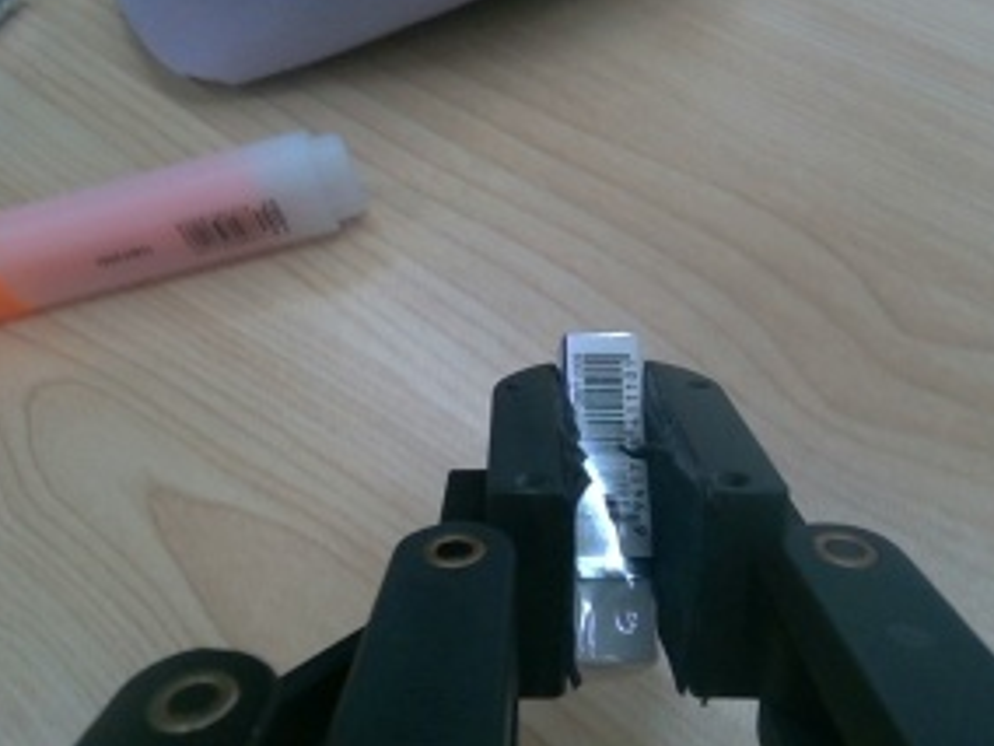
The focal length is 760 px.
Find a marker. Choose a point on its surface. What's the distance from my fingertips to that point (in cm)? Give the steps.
Where the fingertips would meet: pixel (594, 428), depth ~ 11.2 cm
Marker: pixel (75, 236), depth ~ 16.4 cm
Forward = object depth - fingertip depth = 16.4 - 11.2 = 5.2 cm
Right of the fingertips ~ -10.8 cm
Down from the fingertips ~ -3.9 cm
Straight-line distance = sqrt(forward**2 + right**2 + down**2) = sqrt(5.2**2 + (-10.8)**2 + (-3.9)**2) = 12.6 cm
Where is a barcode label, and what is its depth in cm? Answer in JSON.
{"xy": [603, 418], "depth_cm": 9.6}
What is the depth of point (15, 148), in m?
0.209
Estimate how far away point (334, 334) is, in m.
0.169
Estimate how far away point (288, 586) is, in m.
0.141
